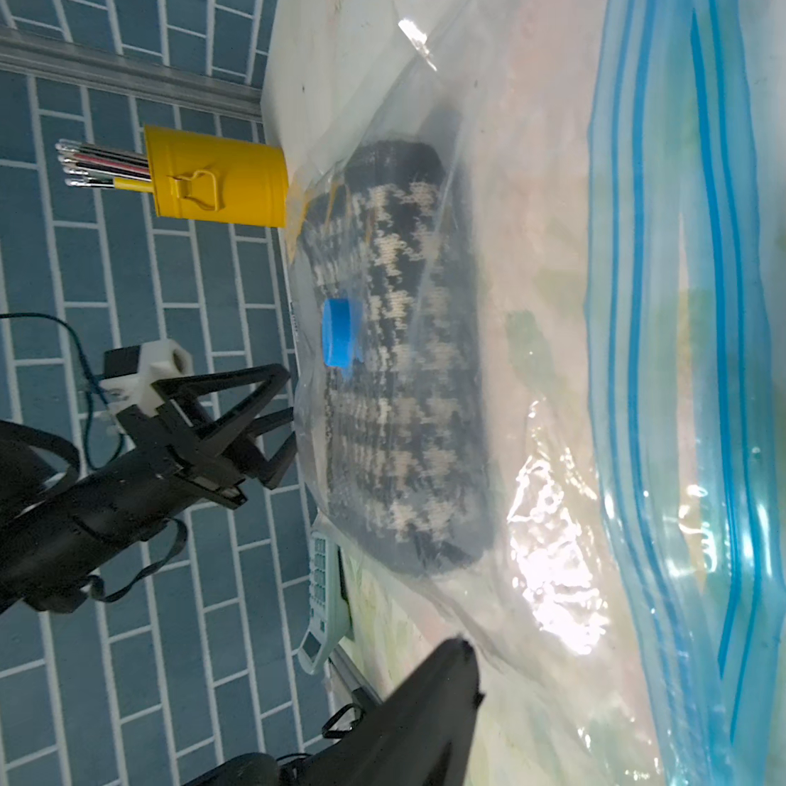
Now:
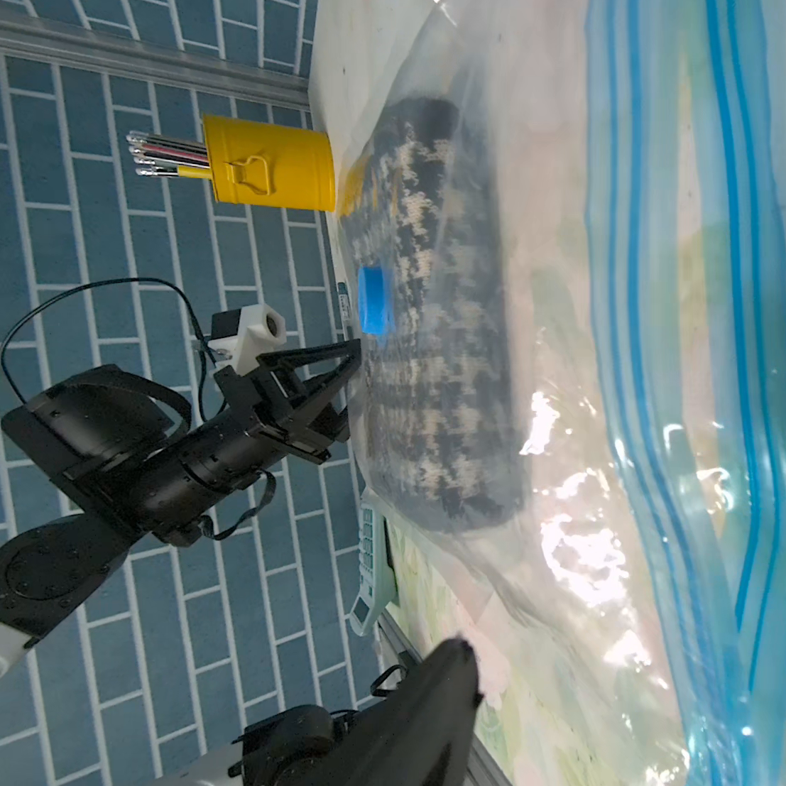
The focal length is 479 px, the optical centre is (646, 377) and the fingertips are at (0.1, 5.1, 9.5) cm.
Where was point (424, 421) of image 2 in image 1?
[394, 462]
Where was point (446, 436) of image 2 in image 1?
[417, 478]
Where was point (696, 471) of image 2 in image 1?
[680, 523]
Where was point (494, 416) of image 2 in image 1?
[466, 457]
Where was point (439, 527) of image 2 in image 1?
[407, 570]
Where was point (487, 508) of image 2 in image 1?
[459, 553]
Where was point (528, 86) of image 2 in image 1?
[506, 134]
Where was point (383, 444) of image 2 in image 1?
[343, 476]
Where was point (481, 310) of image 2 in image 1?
[455, 351]
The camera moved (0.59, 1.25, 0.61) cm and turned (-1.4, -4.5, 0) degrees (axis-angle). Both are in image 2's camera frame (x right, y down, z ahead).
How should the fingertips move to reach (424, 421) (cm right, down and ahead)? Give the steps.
Same point in image 1: (394, 462)
Lens distortion: small, but non-square pixels can throw off triangulation
Depth by eye ≈ 24.3 cm
Right of the camera = (x − centre x) × depth ÷ focal length = (424 − 646) × 24.3 ÷ 479 = -11.3 cm
Down from the camera = (y − centre y) × depth ÷ focal length = (421 − 377) × 24.3 ÷ 479 = 2.2 cm
From the fingertips = (right, down, depth) − fingertips = (-11.3, 2.2, 24.3) − (0.1, 5.1, 9.5) = (-11.4, -2.9, 14.8) cm
Would closing now pinch that exact spot? no
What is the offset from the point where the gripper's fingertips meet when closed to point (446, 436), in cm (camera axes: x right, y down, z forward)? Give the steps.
Same point in image 1: (417, 478)
Lens distortion: small, but non-square pixels can throw off triangulation
Depth by eye ≈ 23.5 cm
Right of the camera ≈ -9.8 cm
Down from the camera ≈ 2.7 cm
From the fingertips = (right, down, depth) − fingertips = (-9.8, 2.7, 23.5) − (0.1, 5.1, 9.5) = (-9.9, -2.4, 14.0) cm
Would closing now pinch that exact spot? no
